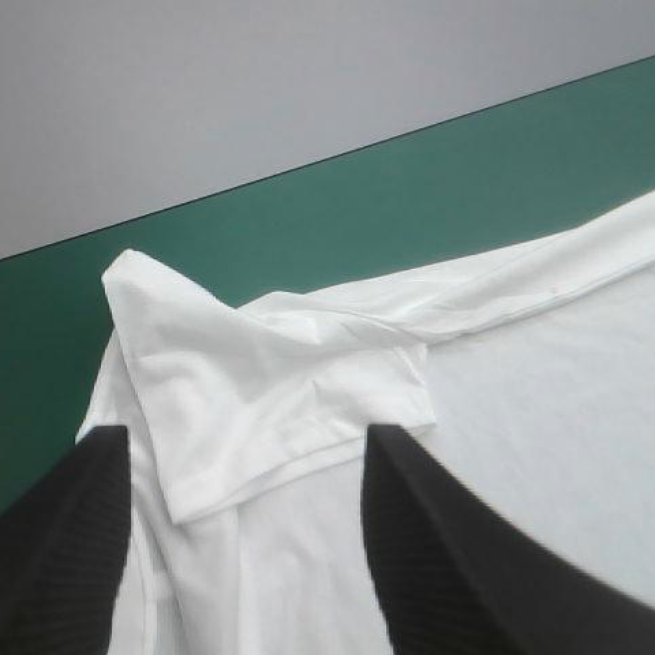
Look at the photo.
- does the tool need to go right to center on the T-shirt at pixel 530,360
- yep
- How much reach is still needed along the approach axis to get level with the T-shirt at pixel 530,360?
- 311 millimetres
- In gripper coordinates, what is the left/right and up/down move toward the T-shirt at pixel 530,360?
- 195 millimetres to the right, then 134 millimetres down
